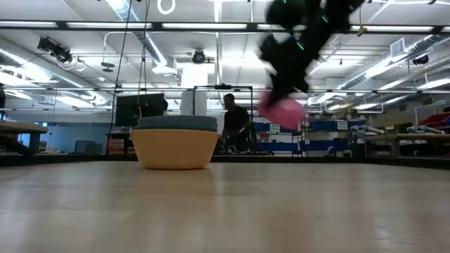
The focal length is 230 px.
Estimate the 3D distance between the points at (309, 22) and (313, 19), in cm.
0.8
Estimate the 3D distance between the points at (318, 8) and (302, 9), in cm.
4.1
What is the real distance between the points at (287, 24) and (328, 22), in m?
0.071
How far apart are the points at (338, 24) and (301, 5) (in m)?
0.075
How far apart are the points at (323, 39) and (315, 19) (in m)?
0.039
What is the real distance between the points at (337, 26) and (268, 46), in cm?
12.5
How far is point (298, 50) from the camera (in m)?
0.424
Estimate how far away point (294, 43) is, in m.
0.434
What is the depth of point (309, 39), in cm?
41.5
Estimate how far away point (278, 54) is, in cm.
37.5
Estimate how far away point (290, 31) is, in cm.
44.6
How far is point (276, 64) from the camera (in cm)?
37.5
